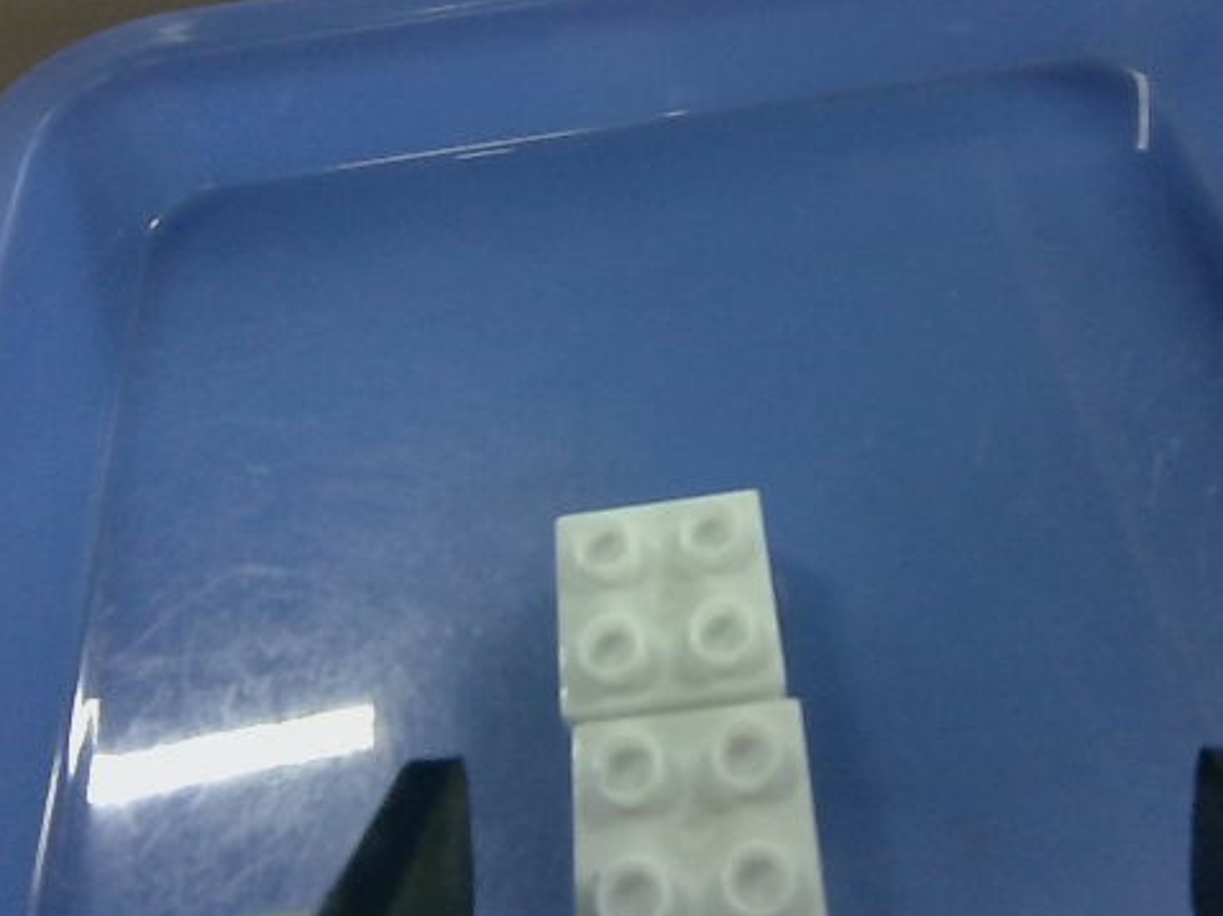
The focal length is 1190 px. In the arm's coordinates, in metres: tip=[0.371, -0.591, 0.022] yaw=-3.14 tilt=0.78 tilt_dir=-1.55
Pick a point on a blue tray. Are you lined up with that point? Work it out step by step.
Blue tray: at (1014, 231)
Spot straight below the gripper: (824, 781)
Gap right in the picture ≈ 0.045 m
Gap up in the picture ≈ 0.113 m
Picture right, in the arm's axes = (cos(yaw), sin(yaw)) = (cos(-3.14), sin(-3.14)) = (-1.000, -0.002)
Picture up, in the arm's axes = (-sin(yaw), cos(yaw)) = (0.002, -1.000)
Move = gap right × picture right + gap up × picture up = 0.045 × (-1.000, -0.002) + 0.113 × (0.002, -1.000) = (-0.045, -0.113) m
Target = tip + move = (0.371, -0.591) + (-0.045, -0.113) = (0.326, -0.704) m
Distance to move = √((-0.045)² + (-0.113)²) = 0.122 m
Lined up (within 0.02 m)? 0.122 ≥ 0.02, so no
